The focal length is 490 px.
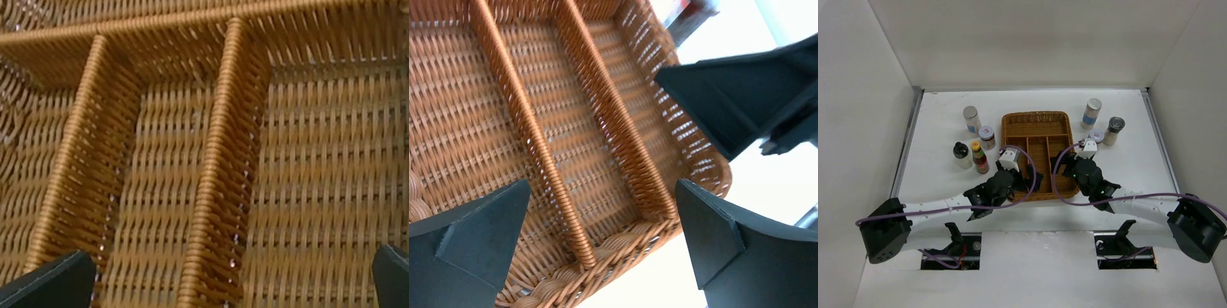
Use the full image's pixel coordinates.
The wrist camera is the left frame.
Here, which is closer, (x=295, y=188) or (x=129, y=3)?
(x=295, y=188)

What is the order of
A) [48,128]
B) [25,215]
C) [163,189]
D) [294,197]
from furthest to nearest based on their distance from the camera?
[48,128] > [25,215] > [163,189] > [294,197]

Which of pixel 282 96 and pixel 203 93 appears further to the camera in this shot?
pixel 203 93

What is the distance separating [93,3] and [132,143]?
0.134 meters

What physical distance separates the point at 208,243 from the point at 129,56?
0.143 m

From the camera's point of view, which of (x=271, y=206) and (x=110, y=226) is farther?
(x=110, y=226)

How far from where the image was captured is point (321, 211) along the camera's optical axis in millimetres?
245

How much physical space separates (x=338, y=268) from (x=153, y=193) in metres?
0.119

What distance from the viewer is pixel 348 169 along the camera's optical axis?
24.8 cm

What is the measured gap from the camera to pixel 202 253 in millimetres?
207

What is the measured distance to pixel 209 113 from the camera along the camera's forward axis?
0.300 metres

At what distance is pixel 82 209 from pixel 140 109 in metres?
0.084

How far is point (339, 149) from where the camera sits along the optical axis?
0.255m

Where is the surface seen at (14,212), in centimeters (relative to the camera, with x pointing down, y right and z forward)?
(3.9, -12.4, 33.2)

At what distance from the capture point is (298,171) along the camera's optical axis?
26.0cm

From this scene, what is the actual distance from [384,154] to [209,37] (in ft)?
0.371

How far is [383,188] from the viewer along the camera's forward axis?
0.236 m

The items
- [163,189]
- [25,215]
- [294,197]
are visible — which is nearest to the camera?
[294,197]

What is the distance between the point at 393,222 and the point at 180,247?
0.113 metres

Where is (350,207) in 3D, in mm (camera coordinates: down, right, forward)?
(26, 73, 240)

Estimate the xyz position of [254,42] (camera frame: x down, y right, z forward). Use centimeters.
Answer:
(-5.9, 2.7, 26.7)

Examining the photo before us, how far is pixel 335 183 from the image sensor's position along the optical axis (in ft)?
0.813

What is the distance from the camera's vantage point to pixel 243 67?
10.00 inches
